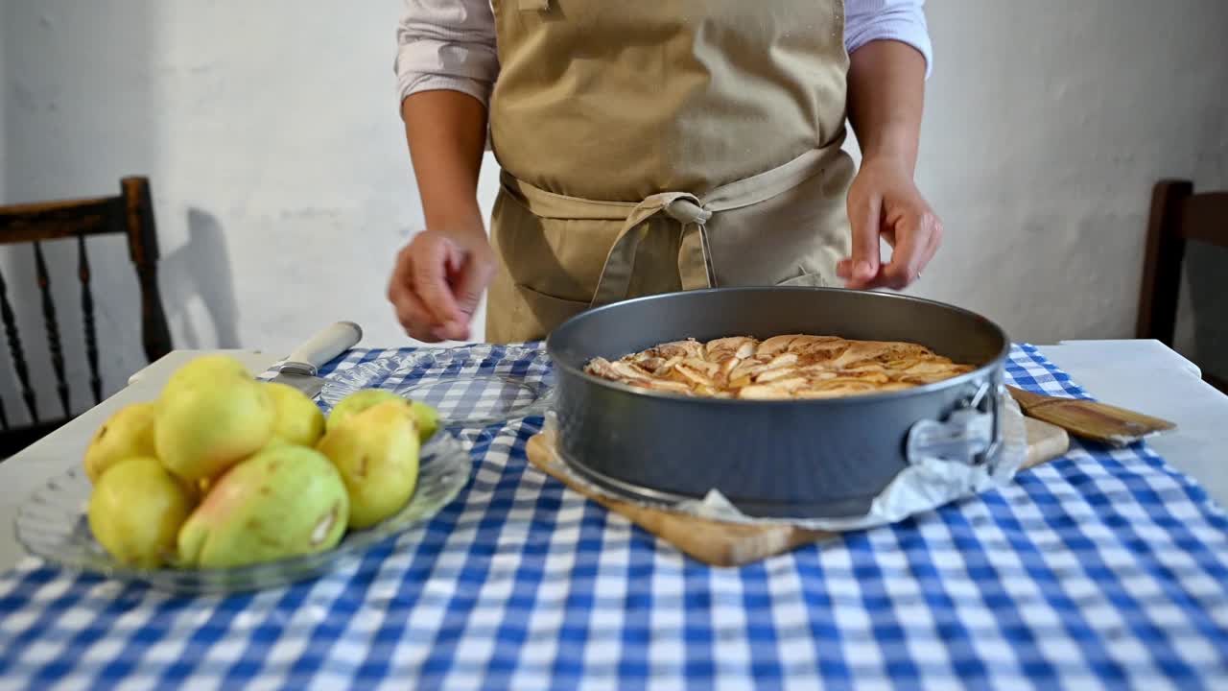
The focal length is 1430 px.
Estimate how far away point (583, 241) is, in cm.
119.9
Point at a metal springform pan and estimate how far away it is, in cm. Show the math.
Location: (767, 431)
Opposite edges: (557, 412), (1000, 386)
Span in pixels = √((1000 - 557)² + (412 - 386)²) = 444 px
Actual span ≈ 24.9 cm
Distance = focal length × actual span / span in pixels = 1430 × 24.9 / 444 = 80.2 cm
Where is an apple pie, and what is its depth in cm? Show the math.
Location: (780, 368)
Opposite edges: (584, 368), (972, 368)
Span in pixels = 972 - 584 = 388 px
Actual span ≈ 26.0 cm
Distance = focal length × actual span / span in pixels = 1430 × 26.0 / 388 = 95.8 cm
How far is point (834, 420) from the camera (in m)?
0.776
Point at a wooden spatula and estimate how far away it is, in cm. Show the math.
Location: (1090, 418)
Opposite edges: (1011, 394), (1171, 428)
Span in pixels = √((1171 - 1011)² + (428 - 394)²) = 164 px
Actual span ≈ 10.8 cm
Distance = focal length × actual span / span in pixels = 1430 × 10.8 / 164 = 94.2 cm
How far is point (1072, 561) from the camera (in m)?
0.777
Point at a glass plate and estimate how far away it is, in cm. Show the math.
Location: (79, 549)
Opposite edges: (27, 549), (455, 497)
Span in pixels = √((455 - 27)² + (549 - 497)²) = 431 px
Actual span ≈ 23.3 cm
Distance = focal length × actual span / span in pixels = 1430 × 23.3 / 431 = 77.3 cm
